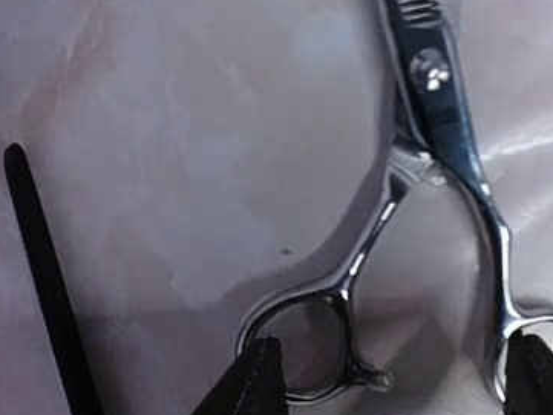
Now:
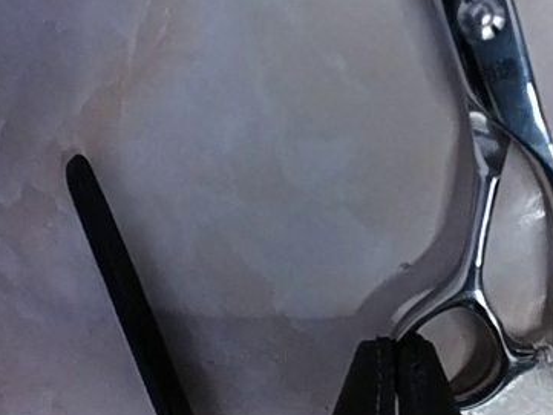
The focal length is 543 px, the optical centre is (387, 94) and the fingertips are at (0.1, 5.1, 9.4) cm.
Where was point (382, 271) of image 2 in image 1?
[264, 256]
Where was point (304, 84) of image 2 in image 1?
[205, 91]
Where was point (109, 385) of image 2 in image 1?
[26, 367]
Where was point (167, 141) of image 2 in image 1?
[91, 135]
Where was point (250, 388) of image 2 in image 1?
[148, 368]
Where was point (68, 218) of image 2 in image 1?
[2, 202]
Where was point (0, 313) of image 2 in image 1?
out of view
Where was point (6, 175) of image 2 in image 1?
out of view
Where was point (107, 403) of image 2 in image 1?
[23, 387]
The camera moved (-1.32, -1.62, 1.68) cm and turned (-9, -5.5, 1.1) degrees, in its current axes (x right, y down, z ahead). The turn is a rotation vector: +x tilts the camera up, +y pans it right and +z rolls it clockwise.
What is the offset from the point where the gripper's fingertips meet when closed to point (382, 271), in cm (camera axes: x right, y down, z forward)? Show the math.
Match in image 1: (264, 256)
Lens distortion: small
Corrected for the turn = (264, 256) rotated by (9, 5.5, -1.1) degrees = (323, 166)
Disparity in y = 166 - 271 = -105 px
Pixels from centre = 166 - 94 = 72 px
Depth = (focal length · move down - pixels from centre · move ahead) / disparity = (543 · (-1.62) - 72 · 1.68) / (-105) = (-879.66 - 120.96) / (-105) = -1000.62 / (-105) = 9.5 cm
Right of the camera = (x - centre x) · depth / focal length = (382 - 387) · 9.5 / 543 = -0.1 cm
Down from the camera = (y - centre y) · depth / focal length = (271 - 94) · 9.5 / 543 = 3.1 cm
From the fingertips = (right, down, depth) - fingertips = (-0.1, 3.1, 9.5) - (0.1, 5.1, 9.4) = (-0.2, -2.0, 0.1) cm
Between the fingers? maybe
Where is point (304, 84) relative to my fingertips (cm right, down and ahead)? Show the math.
Match in image 1: (205, 91)
Lens distortion: small
Corrected for the turn = (205, 91) rotated by (9, 5.5, -1.1) degrees = (259, 9)
Disparity in y = 9 - 84 = -75 px
Pixels from centre = 9 - 94 = -85 px
Depth = (focal length · move down - pixels from centre · move ahead) / disparity = (543 · (-1.62) - (-85) · 1.68) / (-75) = (-879.66 - (-142.8)) / (-75) = -736.86 / (-75) = 9.8 cm
Right of the camera = (x - centre x) · depth / focal length = (304 - 387) · 9.8 / 543 = -1.5 cm
Down from the camera = (y - centre y) · depth / focal length = (84 - 94) · 9.8 / 543 = -0.2 cm
From the fingertips = (right, down, depth) - fingertips = (-1.5, -0.2, 9.8) - (0.1, 5.1, 9.4) = (-1.6, -5.3, 0.4) cm
Between the fingers? no
